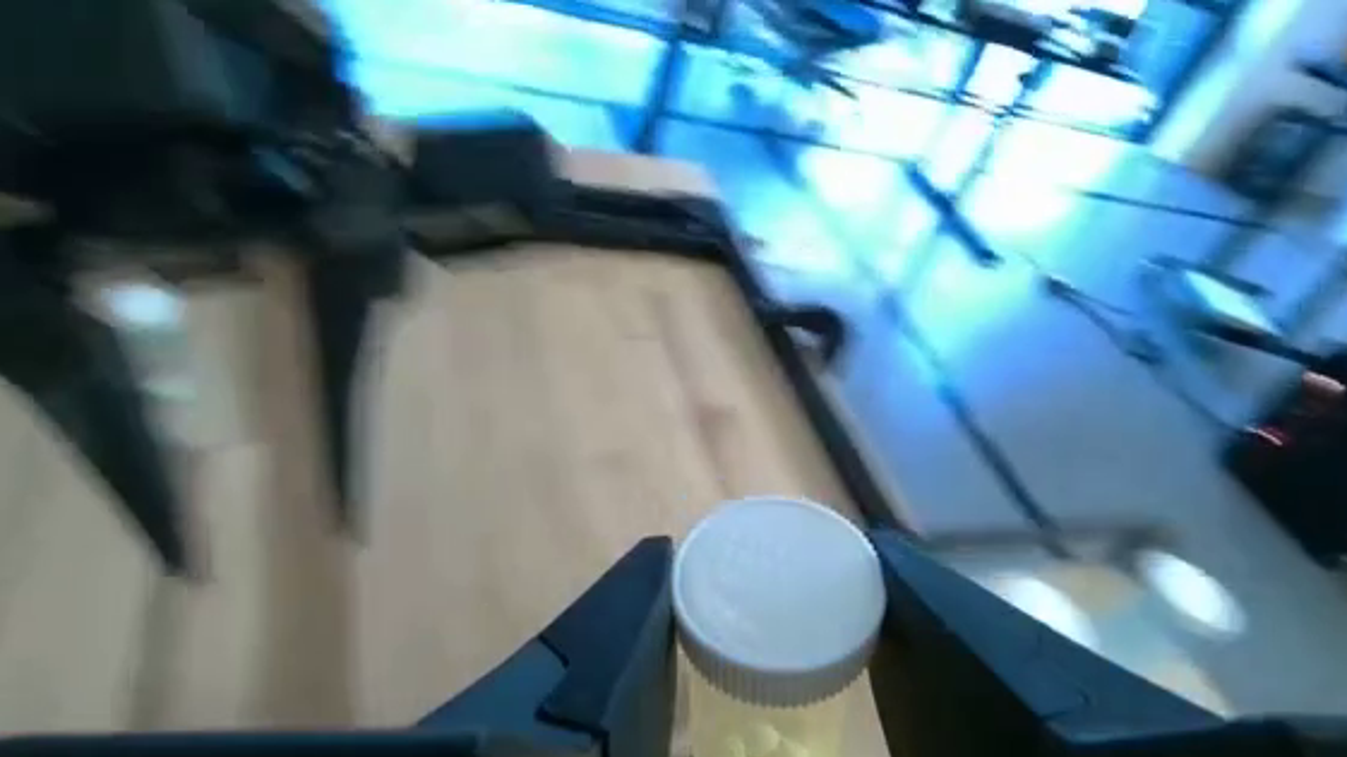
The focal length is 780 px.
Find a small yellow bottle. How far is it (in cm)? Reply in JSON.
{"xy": [774, 577], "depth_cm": 9.4}
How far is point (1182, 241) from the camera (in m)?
3.94
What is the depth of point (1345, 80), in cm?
311.5
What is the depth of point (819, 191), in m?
3.01
